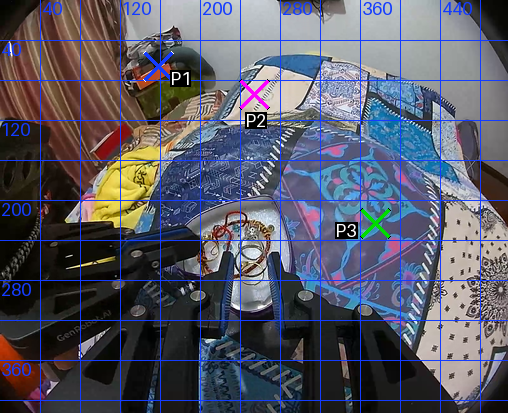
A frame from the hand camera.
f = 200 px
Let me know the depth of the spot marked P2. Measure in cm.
48.1 centimeters
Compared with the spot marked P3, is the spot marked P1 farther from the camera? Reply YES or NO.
YES
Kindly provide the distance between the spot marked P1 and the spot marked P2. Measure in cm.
119.3 centimeters
